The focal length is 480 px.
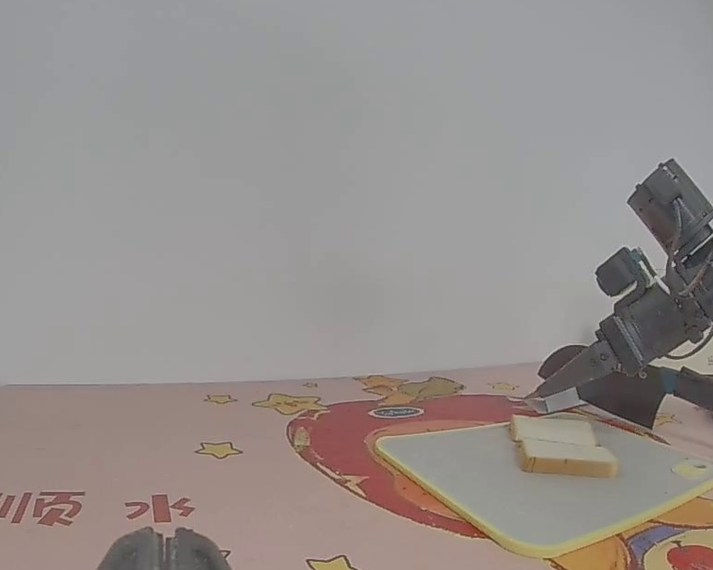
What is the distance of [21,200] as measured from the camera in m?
0.483

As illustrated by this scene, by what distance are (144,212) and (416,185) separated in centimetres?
40.1

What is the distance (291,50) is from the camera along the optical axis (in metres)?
0.652

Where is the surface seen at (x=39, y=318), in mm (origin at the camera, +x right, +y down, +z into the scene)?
(-377, 40, 496)

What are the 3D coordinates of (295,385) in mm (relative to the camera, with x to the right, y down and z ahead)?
(-75, 128, 625)

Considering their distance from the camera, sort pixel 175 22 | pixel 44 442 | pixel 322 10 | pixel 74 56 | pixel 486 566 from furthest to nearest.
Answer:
pixel 322 10 > pixel 175 22 > pixel 74 56 > pixel 44 442 > pixel 486 566

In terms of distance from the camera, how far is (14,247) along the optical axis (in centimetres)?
48.0

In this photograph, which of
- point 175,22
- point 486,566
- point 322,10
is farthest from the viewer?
point 322,10

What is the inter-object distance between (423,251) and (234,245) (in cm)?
28.8

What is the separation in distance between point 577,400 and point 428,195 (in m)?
0.354

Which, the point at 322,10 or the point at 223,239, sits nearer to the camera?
the point at 223,239

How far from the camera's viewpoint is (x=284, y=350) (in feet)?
2.136

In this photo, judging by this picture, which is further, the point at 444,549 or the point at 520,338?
the point at 520,338

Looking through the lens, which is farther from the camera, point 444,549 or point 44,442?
point 44,442

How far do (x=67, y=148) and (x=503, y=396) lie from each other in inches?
24.65

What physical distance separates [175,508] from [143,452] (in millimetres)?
96

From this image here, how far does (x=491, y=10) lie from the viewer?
0.823 metres

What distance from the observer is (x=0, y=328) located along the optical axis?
472mm

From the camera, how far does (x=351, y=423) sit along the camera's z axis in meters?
0.485

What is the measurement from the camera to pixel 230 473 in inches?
13.15

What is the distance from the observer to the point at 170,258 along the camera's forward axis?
577 mm

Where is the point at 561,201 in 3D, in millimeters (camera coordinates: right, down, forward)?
(374, -146, 901)

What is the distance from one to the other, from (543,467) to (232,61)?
1.919 ft
